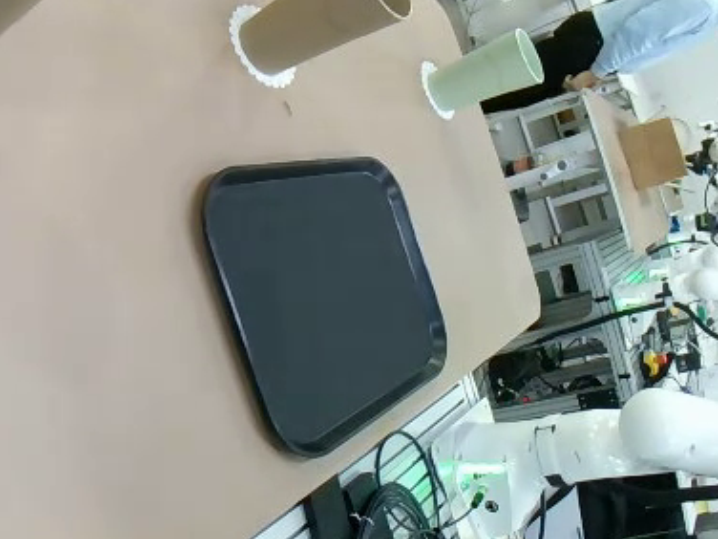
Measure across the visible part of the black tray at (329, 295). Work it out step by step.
Physical size ≈ 26.4 cm
Opposite edges: (286, 166), (370, 420)
Size in the image = √((370 − 286)² + (420 − 166)²) = 268 px
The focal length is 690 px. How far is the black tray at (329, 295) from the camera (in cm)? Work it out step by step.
Depth = focal length × physical size ÷ size in the image = 690 × 26.4 ÷ 268 = 68.0 cm
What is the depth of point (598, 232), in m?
2.50
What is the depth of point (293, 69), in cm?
69.6
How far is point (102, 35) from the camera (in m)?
0.49
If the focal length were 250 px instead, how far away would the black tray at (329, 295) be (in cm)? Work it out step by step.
Depth = focal length × physical size ÷ size in the image = 250 × 26.4 ÷ 268 = 24.6 cm
